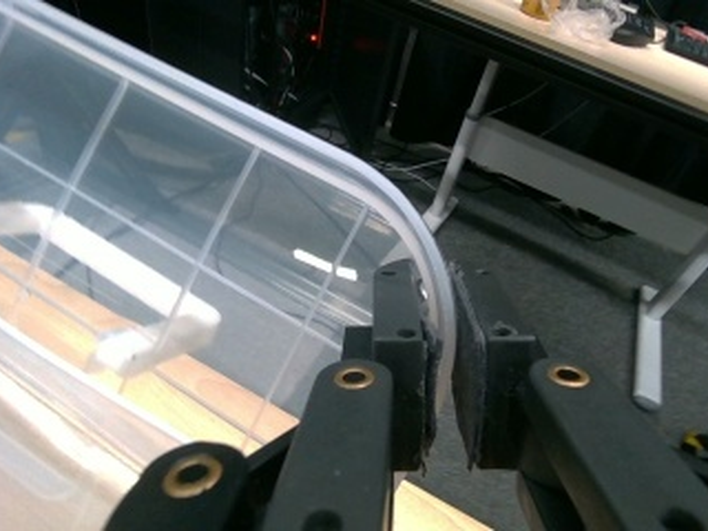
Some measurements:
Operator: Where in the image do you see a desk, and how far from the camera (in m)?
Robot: [686, 76], 0.81 m
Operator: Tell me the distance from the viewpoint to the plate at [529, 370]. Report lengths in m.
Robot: Can't see any plate.
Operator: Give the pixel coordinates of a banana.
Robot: No banana in this image.
